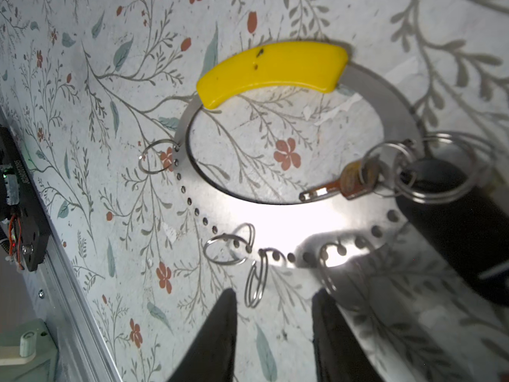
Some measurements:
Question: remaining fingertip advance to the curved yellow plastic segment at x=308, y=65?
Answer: 4.7cm.

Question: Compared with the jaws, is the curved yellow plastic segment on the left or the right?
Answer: Right.

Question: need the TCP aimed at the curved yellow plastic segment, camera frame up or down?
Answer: Up.

